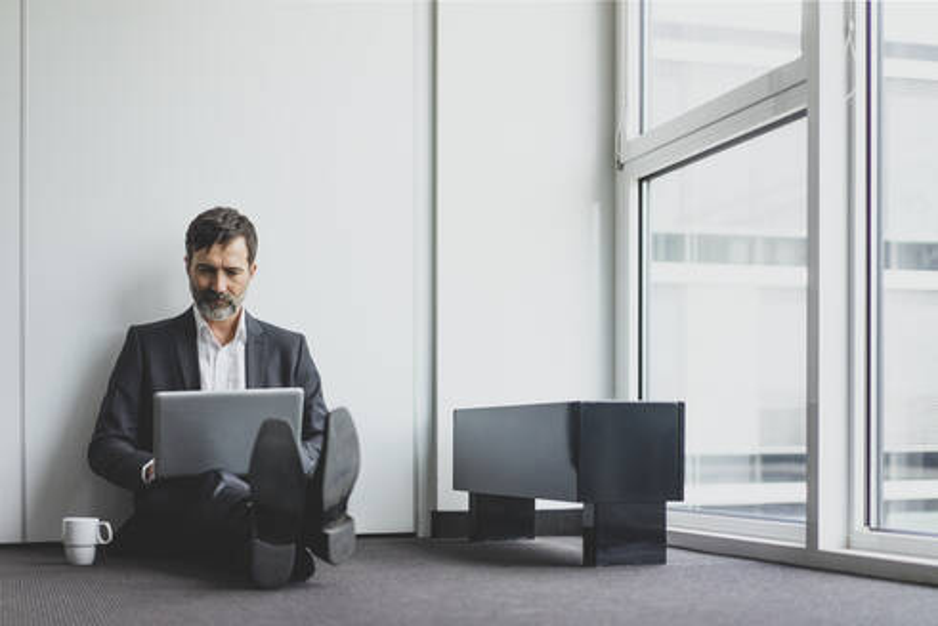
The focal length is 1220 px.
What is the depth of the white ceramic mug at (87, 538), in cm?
326.0
